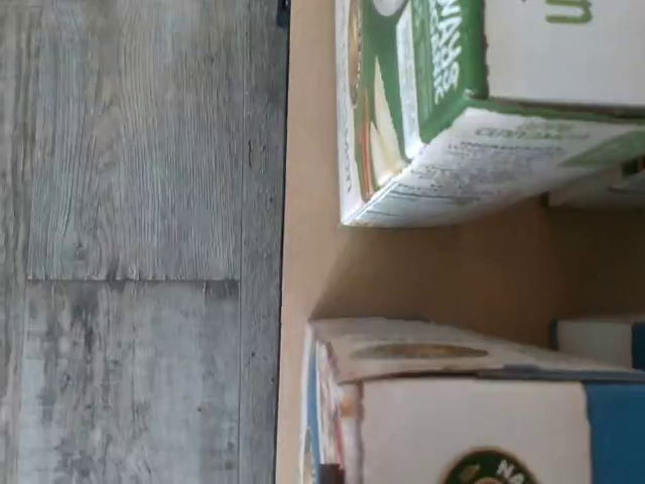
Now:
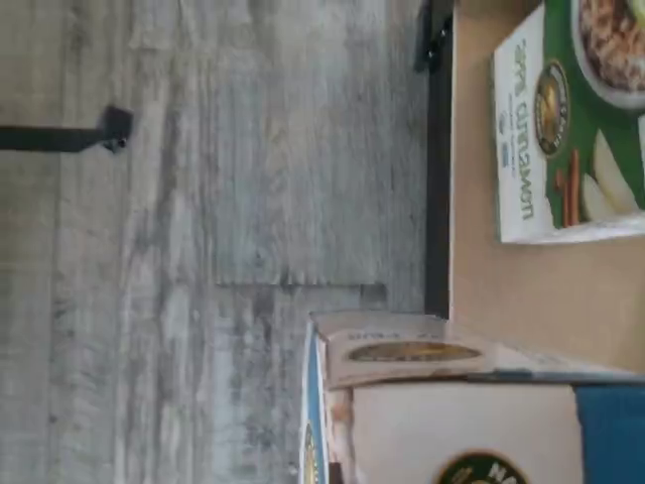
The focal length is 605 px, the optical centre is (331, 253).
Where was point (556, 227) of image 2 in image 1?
[362, 199]
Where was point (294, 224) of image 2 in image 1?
[127, 207]
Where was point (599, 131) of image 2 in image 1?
[376, 60]
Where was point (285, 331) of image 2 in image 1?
[111, 336]
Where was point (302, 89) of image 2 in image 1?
[141, 47]
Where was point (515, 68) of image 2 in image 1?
[340, 1]
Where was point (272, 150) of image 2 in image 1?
[102, 119]
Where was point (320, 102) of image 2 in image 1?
[163, 63]
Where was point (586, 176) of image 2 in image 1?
[371, 125]
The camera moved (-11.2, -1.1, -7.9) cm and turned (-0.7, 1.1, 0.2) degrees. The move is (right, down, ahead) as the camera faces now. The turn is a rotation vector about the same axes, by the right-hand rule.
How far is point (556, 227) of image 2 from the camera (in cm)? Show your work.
Same point in image 1: (362, 199)
Lens distortion: small
Without the rotation = (362, 199) rotated by (0.7, -1.1, -0.2) degrees = (350, 191)
Parallax in x = 350 − 556 = -206 px
Pixels from centre = 350 − 331 = 19 px
Depth = (focal length × move right − pixels from centre × move ahead) / parallax = (605 × (-11.2) − 19 × (-7.9)) / (-206) = (-6776 − (-150.1)) / (-206) = -6625.9 / (-206) = 32.2 cm
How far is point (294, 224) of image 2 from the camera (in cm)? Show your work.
Same point in image 1: (127, 207)
Lens distortion: small
Without the rotation = (127, 207) rotated by (0.7, -1.1, -0.2) degrees = (114, 200)
Parallax in x = 114 − 294 = -180 px
Pixels from centre = 114 − 331 = -217 px
Depth = (focal length × move right − pixels from centre × move ahead) / parallax = (605 × (-11.2) − (-217) × (-7.9)) / (-180) = (-6776 − 1714.3) / (-180) = -8490.3 / (-180) = 47.2 cm
